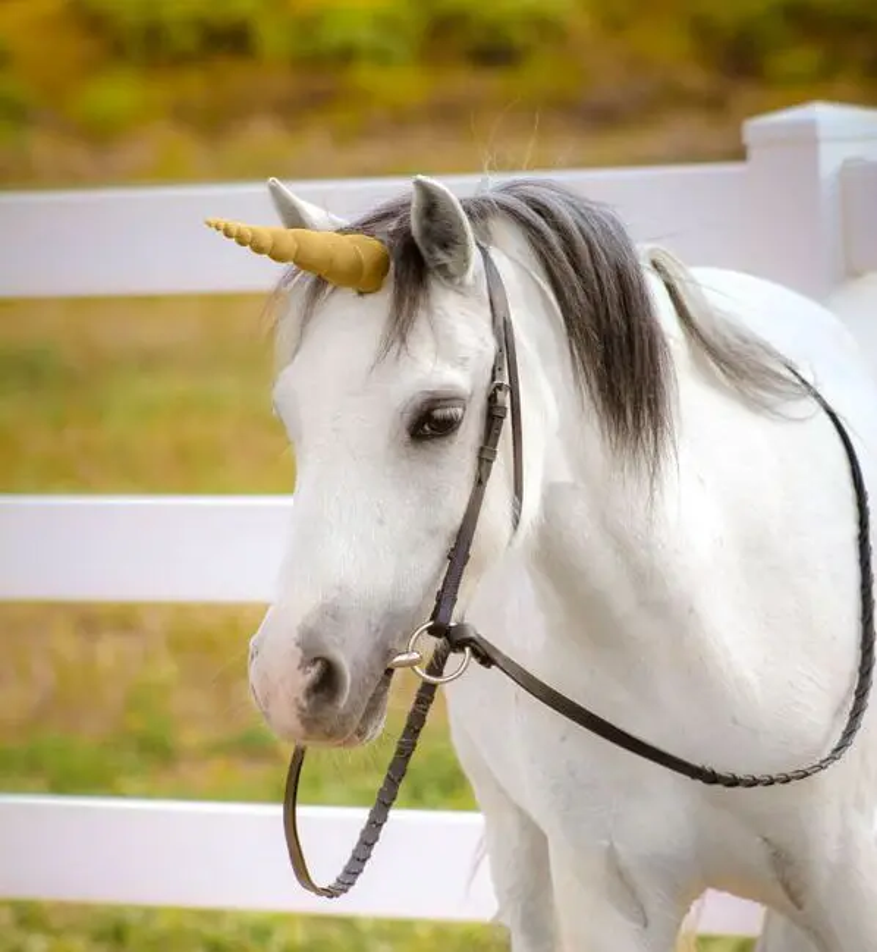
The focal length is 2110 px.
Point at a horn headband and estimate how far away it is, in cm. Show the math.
Position in the image: (316, 253)
Endpoints: (206, 223), (387, 270)
Size in the image = √((387 - 206)² + (270 - 223)²) = 187 px
Physical size ≈ 18.0 cm
Depth = focal length · physical size / size in the image = 2110 · 18.0 / 187 = 203.1 cm
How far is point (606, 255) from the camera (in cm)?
214.3
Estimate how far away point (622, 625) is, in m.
2.227
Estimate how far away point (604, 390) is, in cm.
214.1
